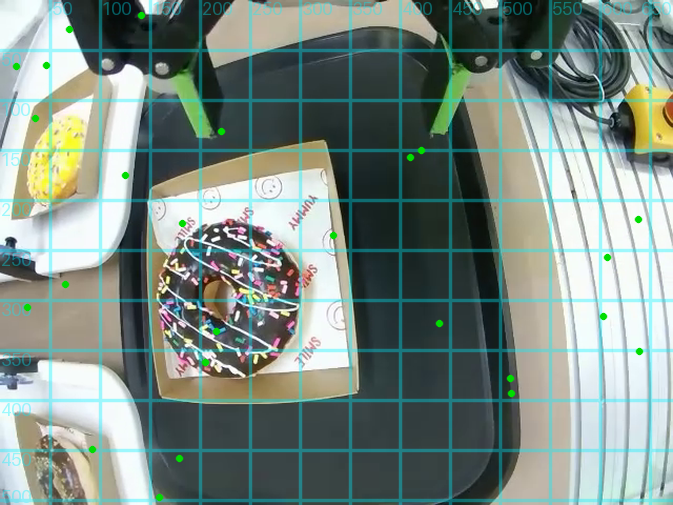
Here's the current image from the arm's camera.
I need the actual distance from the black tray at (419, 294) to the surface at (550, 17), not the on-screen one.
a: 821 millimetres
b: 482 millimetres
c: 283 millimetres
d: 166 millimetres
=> d
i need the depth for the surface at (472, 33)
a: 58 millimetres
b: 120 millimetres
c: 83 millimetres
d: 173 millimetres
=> c
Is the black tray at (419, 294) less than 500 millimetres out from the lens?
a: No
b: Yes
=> b
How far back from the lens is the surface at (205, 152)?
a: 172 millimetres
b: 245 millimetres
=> b
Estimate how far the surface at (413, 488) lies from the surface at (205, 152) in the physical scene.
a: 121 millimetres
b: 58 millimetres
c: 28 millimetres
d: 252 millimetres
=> d
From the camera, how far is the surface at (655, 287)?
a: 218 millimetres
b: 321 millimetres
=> b
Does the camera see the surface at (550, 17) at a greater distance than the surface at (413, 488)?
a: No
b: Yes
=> a
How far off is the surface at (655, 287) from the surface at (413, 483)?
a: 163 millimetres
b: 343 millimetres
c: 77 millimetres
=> b
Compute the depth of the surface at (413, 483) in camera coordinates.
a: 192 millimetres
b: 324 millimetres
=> a
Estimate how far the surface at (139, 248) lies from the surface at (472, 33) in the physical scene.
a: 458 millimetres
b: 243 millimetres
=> b
